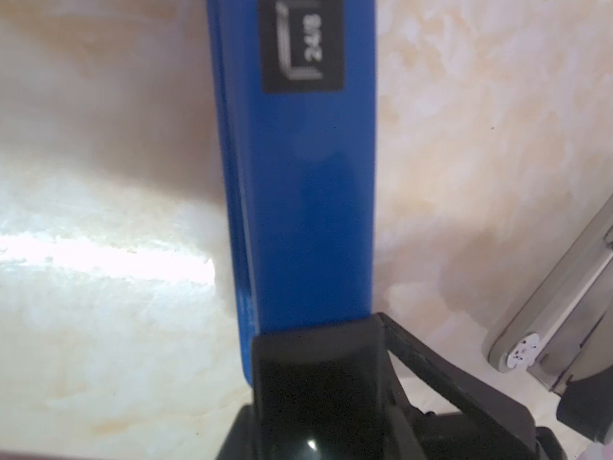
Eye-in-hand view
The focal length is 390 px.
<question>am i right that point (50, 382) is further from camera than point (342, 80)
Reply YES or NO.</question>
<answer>YES.</answer>
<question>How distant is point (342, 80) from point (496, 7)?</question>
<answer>The distance is about 107 millimetres.</answer>
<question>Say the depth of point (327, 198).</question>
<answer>It's roughly 67 millimetres from the lens.</answer>
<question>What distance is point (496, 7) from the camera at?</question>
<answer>It's roughly 131 millimetres from the lens.</answer>
